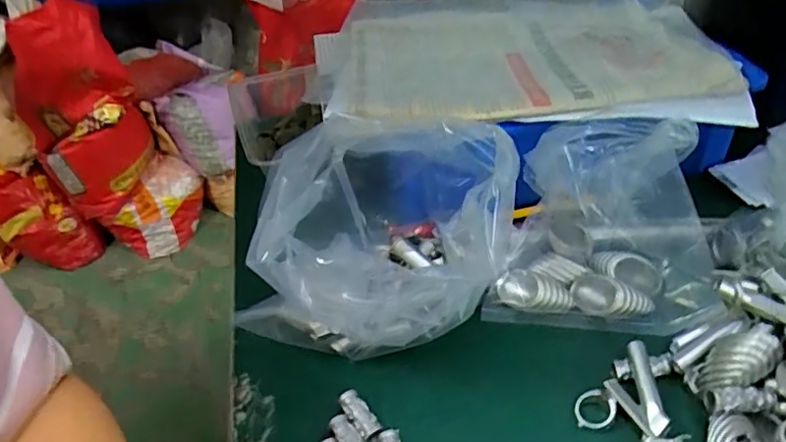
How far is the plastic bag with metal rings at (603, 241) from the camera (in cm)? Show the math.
Opposite edges: (481, 309), (725, 309)
Real size ≈ 15.4 cm
Size in pixels = 725 - 481 = 244 px
Focal length ≈ 600 px
Distance from the camera = focal length * real size / size in pixels = 600 * 15.4 / 244 = 37.9 cm
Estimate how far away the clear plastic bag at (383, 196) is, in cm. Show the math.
Opposite edges: (249, 245), (509, 245)
Real size ≈ 16.7 cm
Size in pixels = 509 - 249 = 260 px
Distance from the camera = focal length * real size / size in pixels = 600 * 16.7 / 260 = 38.5 cm
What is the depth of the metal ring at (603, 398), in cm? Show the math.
Opposite edges: (573, 409), (617, 409)
Real size ≈ 2.4 cm
Size in pixels = 617 - 573 = 44 px
Distance from the camera = focal length * real size / size in pixels = 600 * 2.4 / 44 = 32.7 cm
